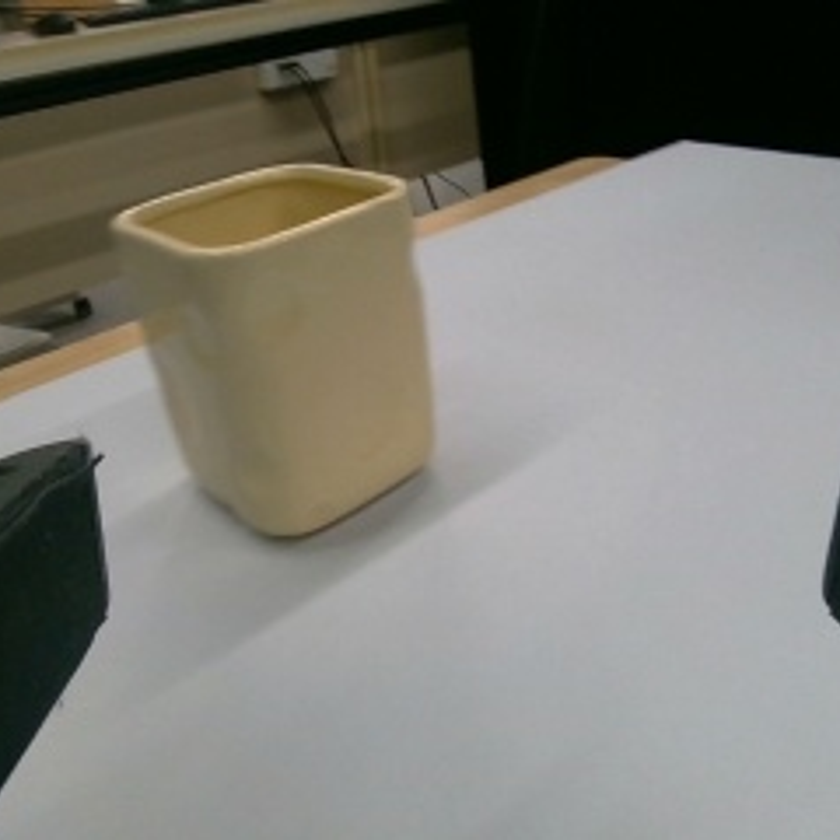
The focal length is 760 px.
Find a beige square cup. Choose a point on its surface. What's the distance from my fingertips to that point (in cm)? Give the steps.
Where the fingertips would meet: pixel (451, 463), depth ≈ 11.2 cm
Beige square cup: pixel (264, 257), depth ≈ 21.1 cm
Ahead = object depth − fingertip depth = 21.1 − 11.2 = 9.9 cm
Right of the fingertips ≈ -4.3 cm
Down from the fingertips ≈ -5.2 cm
Distance = √(ahead² + right² + down²) = √(9.9² + (-4.3)² + (-5.2)²) = 12.0 cm
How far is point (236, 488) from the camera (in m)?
0.261
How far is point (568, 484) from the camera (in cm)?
27.8
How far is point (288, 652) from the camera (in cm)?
22.5
